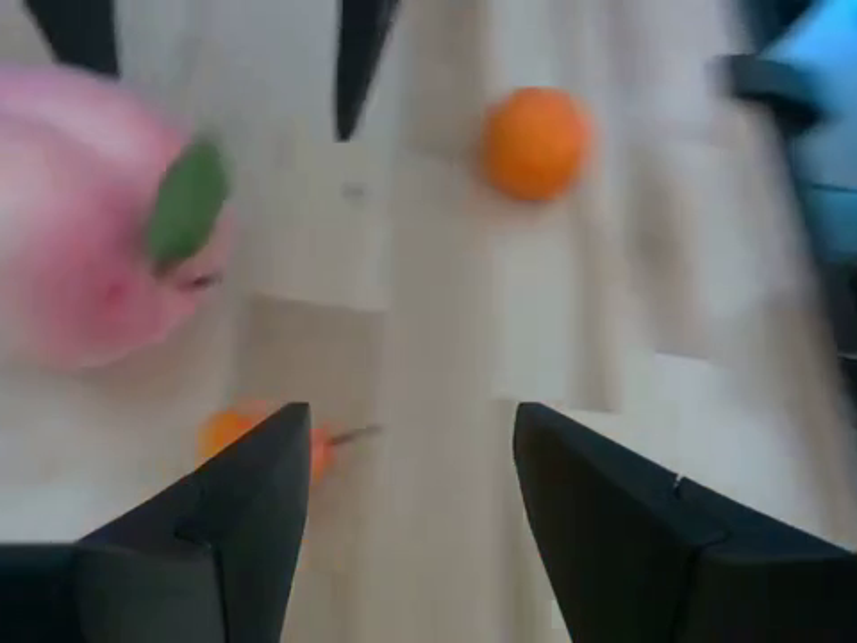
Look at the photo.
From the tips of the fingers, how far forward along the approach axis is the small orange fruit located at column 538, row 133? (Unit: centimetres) roughly 13.4cm
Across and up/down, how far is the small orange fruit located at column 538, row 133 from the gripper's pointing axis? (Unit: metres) 0.053m right, then 0.050m up
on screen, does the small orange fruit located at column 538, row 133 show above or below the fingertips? above
